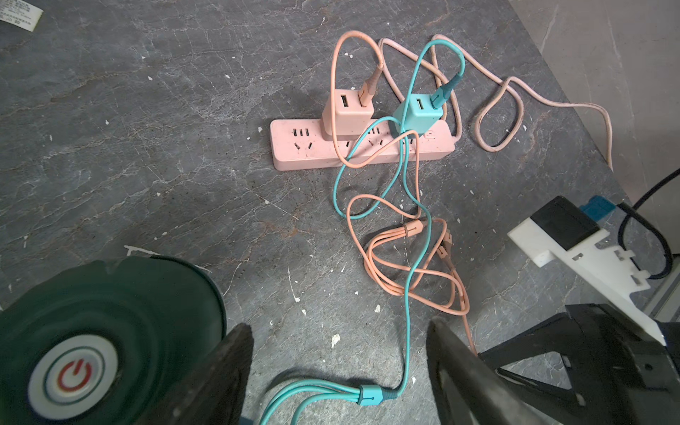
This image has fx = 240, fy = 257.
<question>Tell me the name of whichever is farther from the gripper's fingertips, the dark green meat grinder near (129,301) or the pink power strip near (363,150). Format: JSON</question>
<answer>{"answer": "pink power strip"}</answer>
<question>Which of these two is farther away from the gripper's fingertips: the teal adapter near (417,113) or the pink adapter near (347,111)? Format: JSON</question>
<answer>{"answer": "teal adapter"}</answer>
